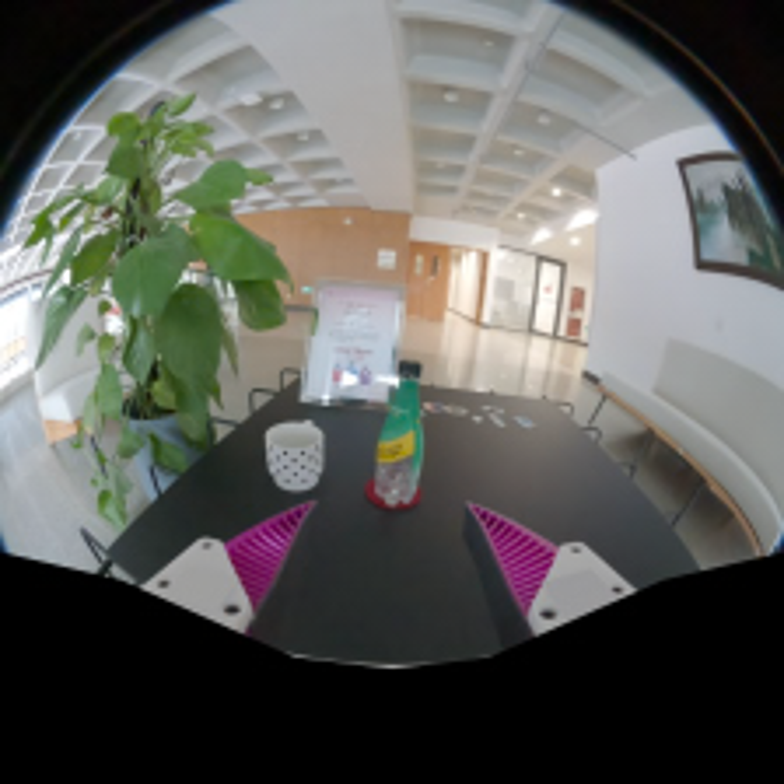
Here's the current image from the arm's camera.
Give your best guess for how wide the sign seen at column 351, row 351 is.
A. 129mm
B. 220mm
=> B
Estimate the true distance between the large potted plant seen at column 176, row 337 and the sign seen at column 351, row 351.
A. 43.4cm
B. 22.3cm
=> A
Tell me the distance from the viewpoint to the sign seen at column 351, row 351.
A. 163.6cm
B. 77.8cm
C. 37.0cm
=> B
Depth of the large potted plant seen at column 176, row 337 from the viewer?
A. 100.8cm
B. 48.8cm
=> B
